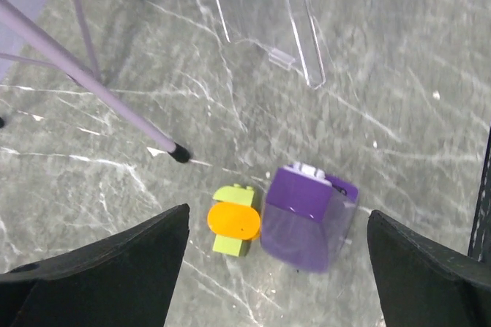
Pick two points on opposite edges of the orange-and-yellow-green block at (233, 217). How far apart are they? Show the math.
True size: about 8.3 cm
Opposite edges: (227, 185), (240, 255)
Apparent size = sqrt((240 - 227)^2 + (255 - 185)^2) = 71 px
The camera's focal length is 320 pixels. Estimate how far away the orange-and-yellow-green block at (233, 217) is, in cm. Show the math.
Distance from the camera = focal length * true size / apparent size = 320 * 8.3 / 71 = 37.4 cm
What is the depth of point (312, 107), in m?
0.43
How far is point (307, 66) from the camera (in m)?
0.44
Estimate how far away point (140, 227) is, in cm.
11.1
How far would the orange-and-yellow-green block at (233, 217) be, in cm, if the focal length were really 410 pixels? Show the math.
Distance from the camera = focal length * true size / apparent size = 410 * 8.3 / 71 = 47.9 cm
